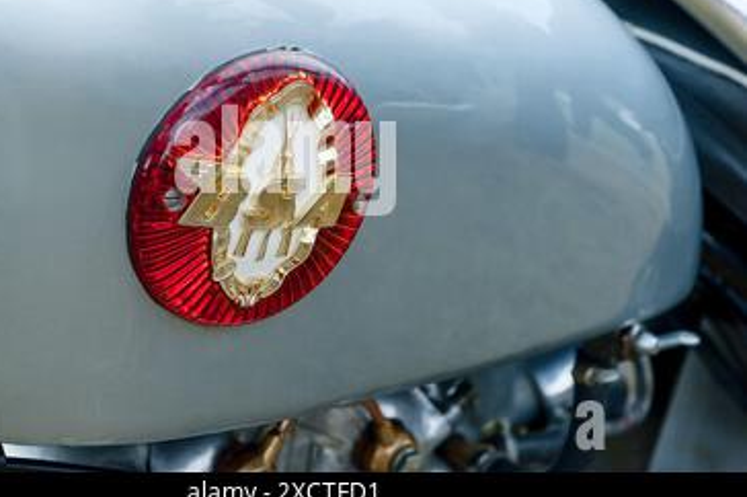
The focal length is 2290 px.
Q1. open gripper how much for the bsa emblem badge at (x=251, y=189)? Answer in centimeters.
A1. 8 centimeters wide.

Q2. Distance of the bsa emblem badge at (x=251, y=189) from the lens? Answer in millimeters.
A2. Roughly 652 millimeters from the viewpoint.

